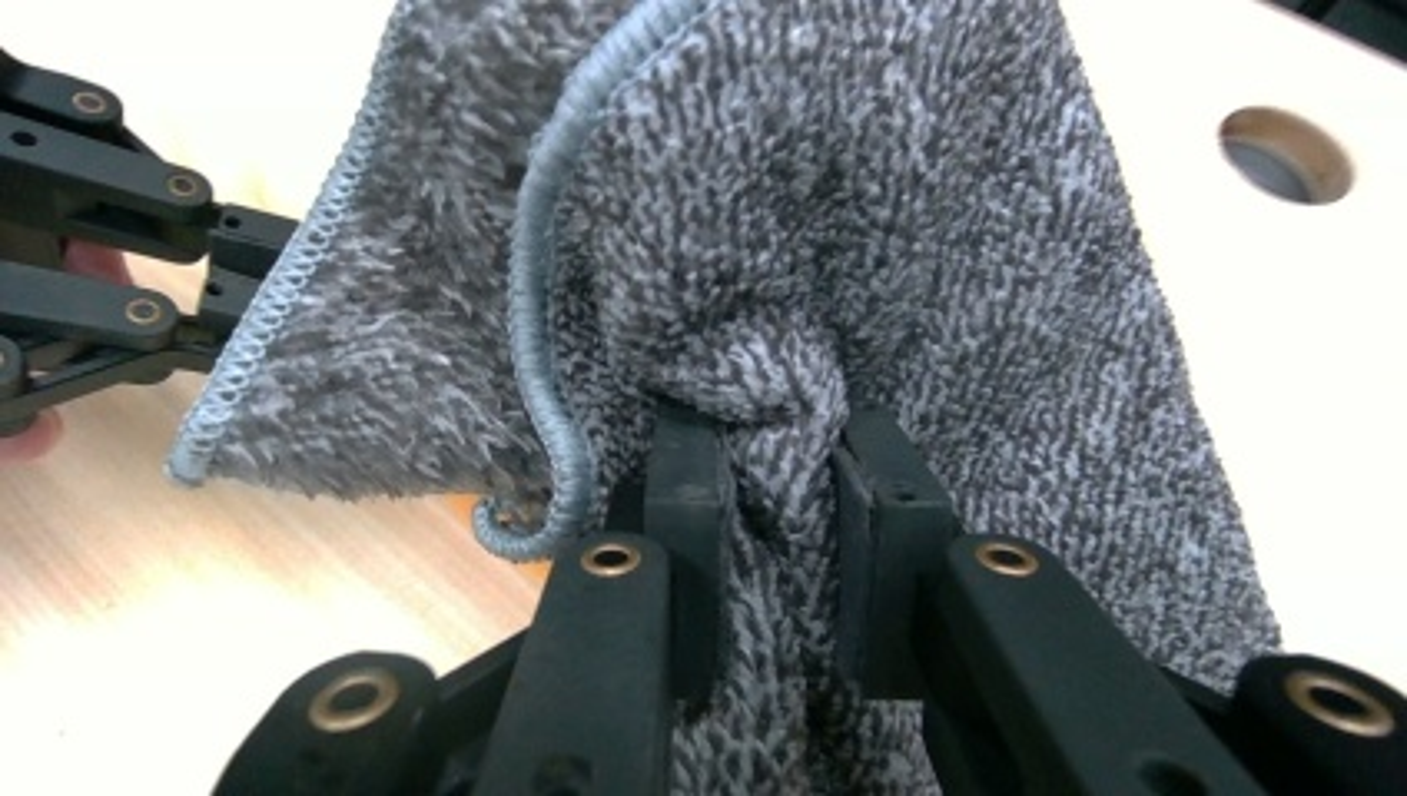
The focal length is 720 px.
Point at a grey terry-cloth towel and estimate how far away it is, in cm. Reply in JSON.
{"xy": [748, 207], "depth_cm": 8.5}
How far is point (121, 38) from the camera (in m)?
0.264
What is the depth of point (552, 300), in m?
0.090
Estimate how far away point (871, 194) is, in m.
0.094
